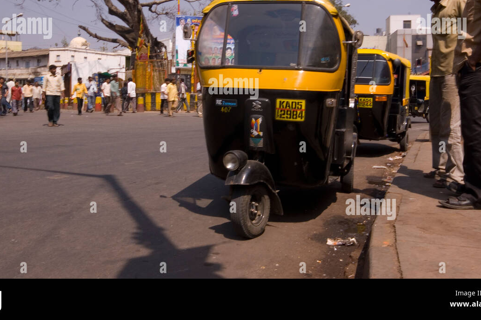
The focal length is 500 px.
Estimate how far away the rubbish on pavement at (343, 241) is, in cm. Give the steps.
Edges: (326, 242), (357, 241)
True size: about 27.1 cm
Apparent size = sqrt((357 - 326)^2 + (242 - 241)^2) = 31 px
Depth = focal length * true size / apparent size = 500 * 27.1 / 31 = 437.1 cm
